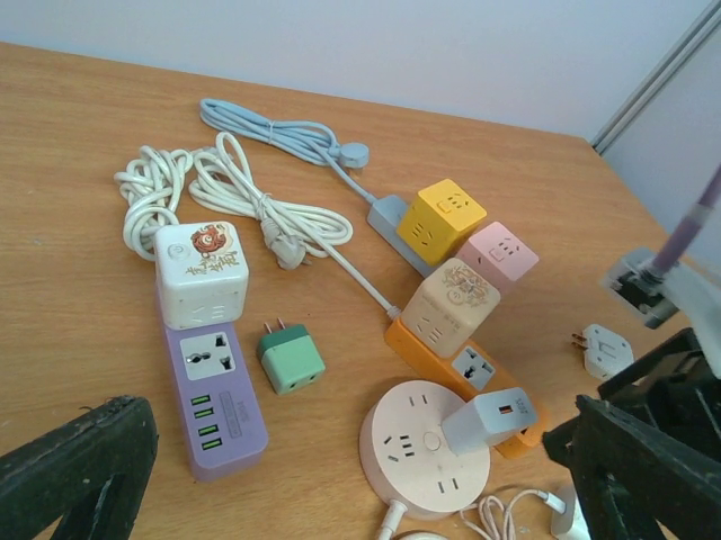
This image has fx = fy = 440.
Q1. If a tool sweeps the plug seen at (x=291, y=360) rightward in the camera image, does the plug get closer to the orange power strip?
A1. yes

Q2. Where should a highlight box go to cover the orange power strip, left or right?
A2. right

